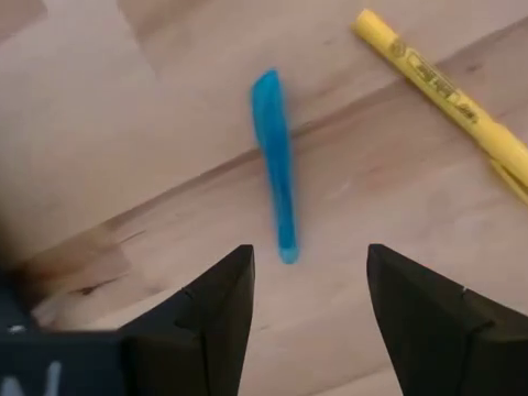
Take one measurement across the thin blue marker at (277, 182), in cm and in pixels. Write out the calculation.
Real size ≈ 8.8 cm
Edges: (264, 72), (288, 263)
Size in pixels = √((288 − 264)² + (263 − 72)²) = 193 px
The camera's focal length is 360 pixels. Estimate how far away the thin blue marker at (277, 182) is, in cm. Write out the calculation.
Distance = focal length × real size / size in pixels = 360 × 8.8 / 193 = 16.4 cm
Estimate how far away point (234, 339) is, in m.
0.079
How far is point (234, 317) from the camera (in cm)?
7.8
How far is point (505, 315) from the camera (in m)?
0.064
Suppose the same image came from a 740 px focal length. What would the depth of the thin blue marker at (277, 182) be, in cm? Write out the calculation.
Distance = focal length × real size / size in pixels = 740 × 8.8 / 193 = 33.7 cm
